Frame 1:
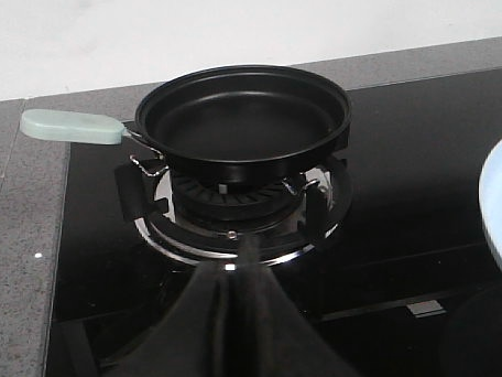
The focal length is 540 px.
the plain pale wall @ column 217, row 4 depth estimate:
0.635 m
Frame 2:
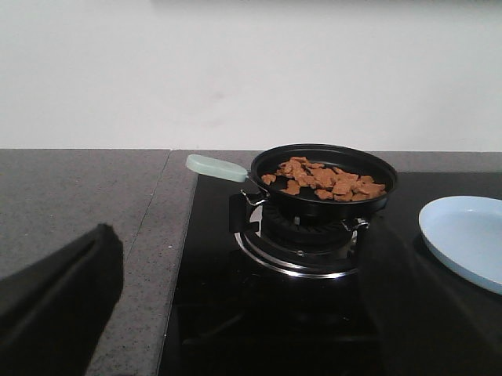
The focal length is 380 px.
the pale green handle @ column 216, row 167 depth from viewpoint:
0.378 m
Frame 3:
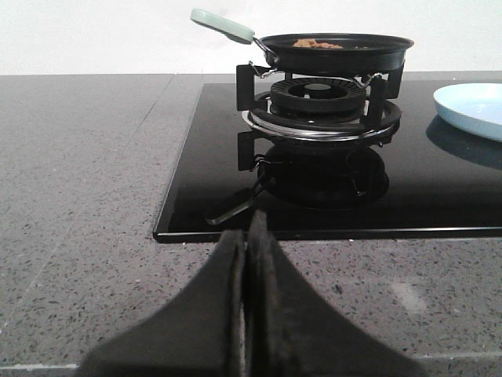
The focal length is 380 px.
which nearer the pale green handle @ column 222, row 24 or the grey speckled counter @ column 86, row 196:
the grey speckled counter
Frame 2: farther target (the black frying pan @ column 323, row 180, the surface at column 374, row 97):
the surface at column 374, row 97
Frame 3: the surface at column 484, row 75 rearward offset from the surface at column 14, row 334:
0.508 m
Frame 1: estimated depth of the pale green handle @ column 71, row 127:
0.335 m
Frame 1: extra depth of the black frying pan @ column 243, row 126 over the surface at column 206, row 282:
0.340 m
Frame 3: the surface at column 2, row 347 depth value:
0.175 m
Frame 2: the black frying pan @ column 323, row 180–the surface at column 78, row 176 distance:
0.392 m
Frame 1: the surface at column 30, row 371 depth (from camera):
0.332 m
